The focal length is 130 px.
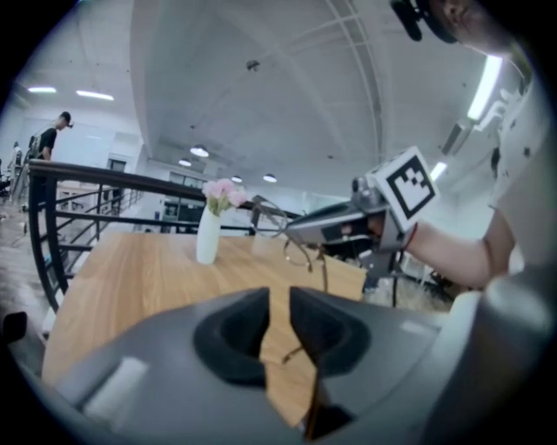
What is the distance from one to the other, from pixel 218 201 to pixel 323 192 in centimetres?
604.8

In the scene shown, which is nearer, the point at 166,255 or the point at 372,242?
the point at 372,242

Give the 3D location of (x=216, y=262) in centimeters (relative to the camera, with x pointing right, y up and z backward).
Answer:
(-23.5, -14.8, -45.0)

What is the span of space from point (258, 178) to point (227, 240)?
603.4 centimetres

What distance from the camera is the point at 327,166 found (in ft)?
16.246

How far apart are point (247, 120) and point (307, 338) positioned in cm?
423.8

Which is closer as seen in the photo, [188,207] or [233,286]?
[233,286]

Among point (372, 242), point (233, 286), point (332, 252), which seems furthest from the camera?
point (233, 286)

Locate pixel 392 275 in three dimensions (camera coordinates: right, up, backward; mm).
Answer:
(159, -76, -143)

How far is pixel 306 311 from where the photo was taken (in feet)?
0.255

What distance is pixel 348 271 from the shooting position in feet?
2.240

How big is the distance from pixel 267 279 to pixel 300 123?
12.786 feet

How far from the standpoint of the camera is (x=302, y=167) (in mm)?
5214

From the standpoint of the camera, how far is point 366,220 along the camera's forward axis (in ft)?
0.442

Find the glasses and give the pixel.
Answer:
(287,239)

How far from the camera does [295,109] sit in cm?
254.1

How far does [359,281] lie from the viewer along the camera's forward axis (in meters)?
0.572

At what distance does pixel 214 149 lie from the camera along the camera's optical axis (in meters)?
4.535
